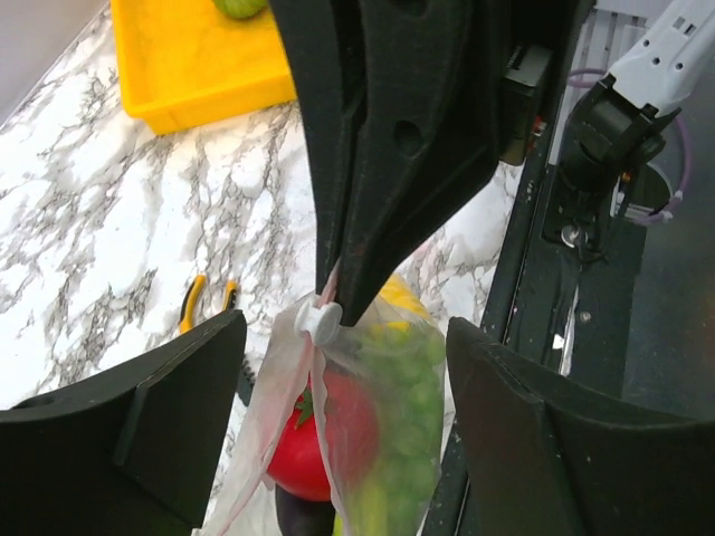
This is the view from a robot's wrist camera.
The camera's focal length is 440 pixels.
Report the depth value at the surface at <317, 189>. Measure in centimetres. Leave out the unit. 13.2
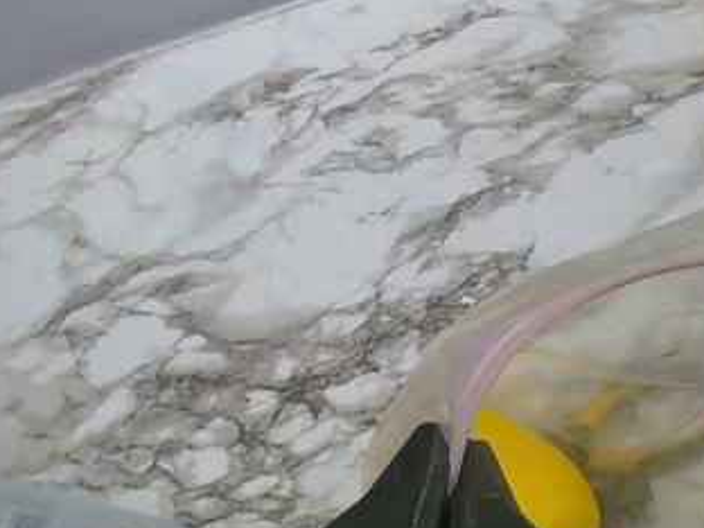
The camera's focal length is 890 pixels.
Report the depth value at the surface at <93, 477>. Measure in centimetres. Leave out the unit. 49.8
